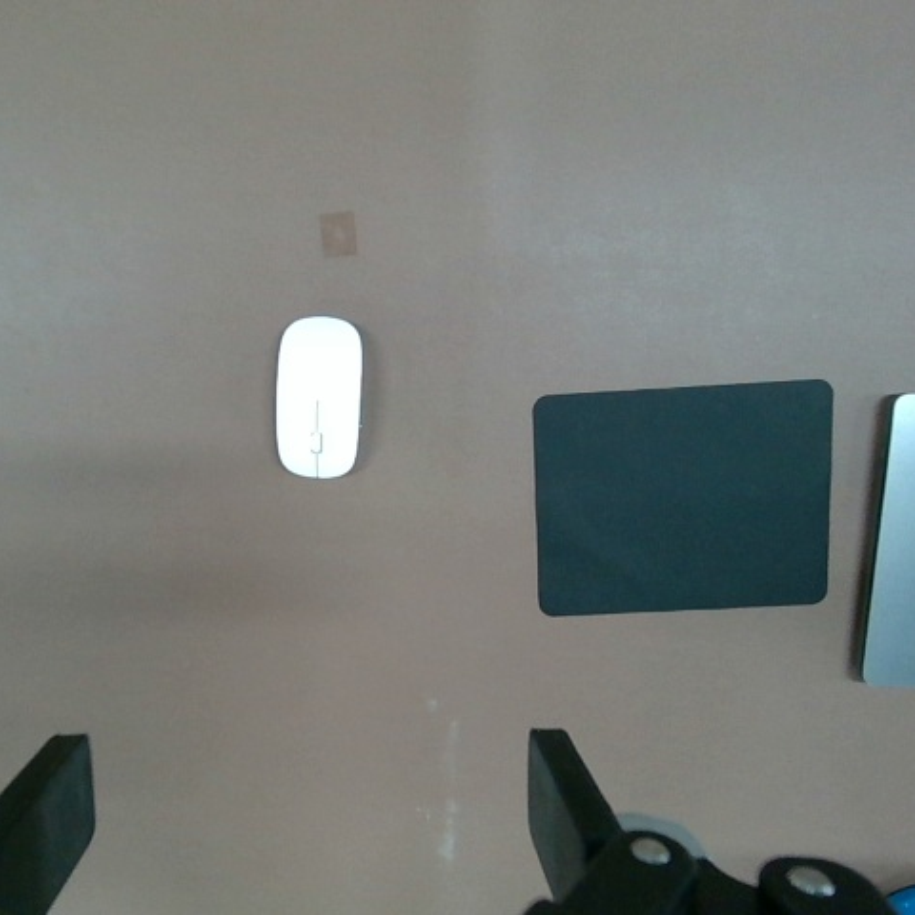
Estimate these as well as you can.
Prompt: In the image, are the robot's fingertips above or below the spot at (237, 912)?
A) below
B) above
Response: B

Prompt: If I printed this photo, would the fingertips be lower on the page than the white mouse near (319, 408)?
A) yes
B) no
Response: A

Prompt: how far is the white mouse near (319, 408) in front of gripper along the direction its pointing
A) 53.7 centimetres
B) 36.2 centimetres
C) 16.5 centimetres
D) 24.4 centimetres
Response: B

